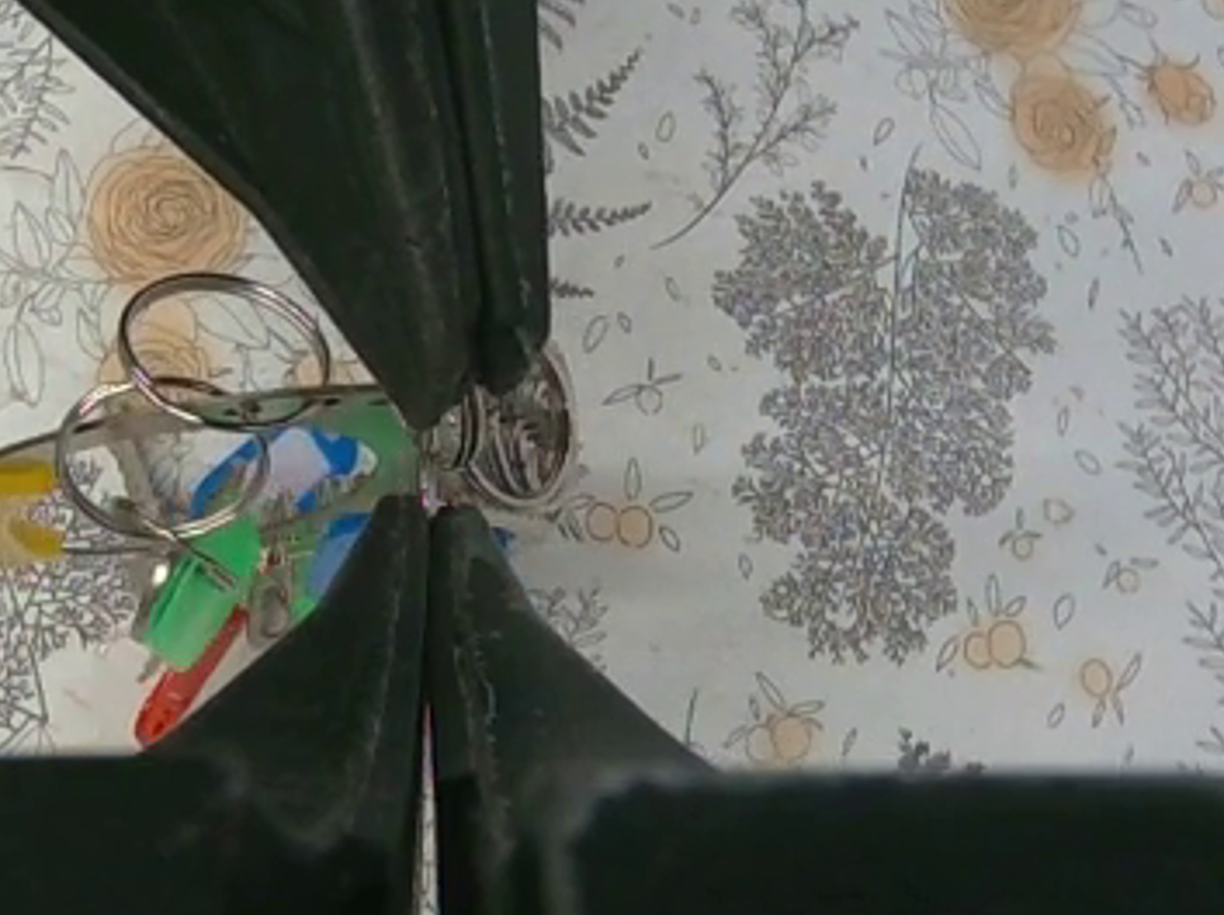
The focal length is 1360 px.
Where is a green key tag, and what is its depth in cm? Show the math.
Position in the image: (192, 611)
Edge pixels: (167, 665), (238, 522)
Span in the image = √((238 - 167)² + (665 - 522)²) = 160 px
True span ≈ 3.5 cm
Depth = focal length × true span / span in the image = 1360 × 3.5 / 160 = 29.8 cm
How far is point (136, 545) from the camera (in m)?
0.31
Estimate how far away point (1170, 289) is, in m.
0.36
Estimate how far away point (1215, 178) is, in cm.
36.6
